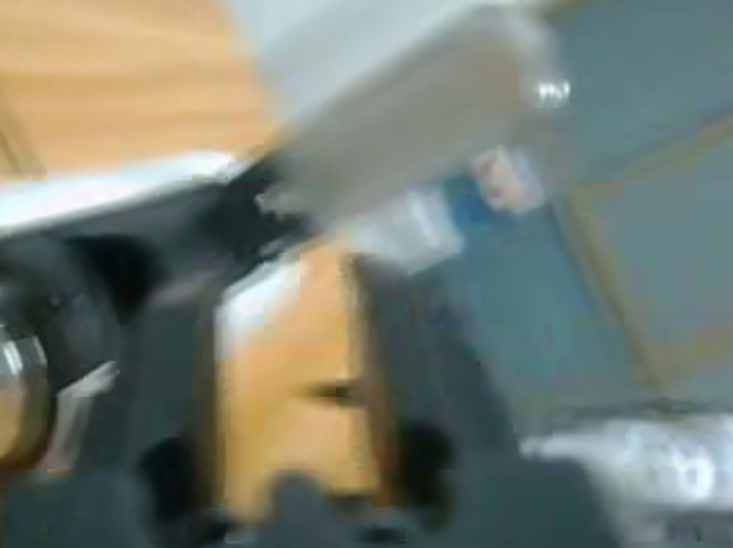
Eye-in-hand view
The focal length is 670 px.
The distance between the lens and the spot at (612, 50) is 2.04 m.
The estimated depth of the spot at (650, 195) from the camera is 2.08 m.
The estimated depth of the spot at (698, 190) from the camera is 2.05 m.
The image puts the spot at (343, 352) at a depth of 0.88 m.
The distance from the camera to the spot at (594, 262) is 2.15 m.
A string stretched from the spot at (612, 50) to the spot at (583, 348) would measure 0.87 m.
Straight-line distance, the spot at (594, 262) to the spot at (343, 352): 1.46 m.
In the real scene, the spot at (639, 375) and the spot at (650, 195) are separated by 0.55 m, point to point.
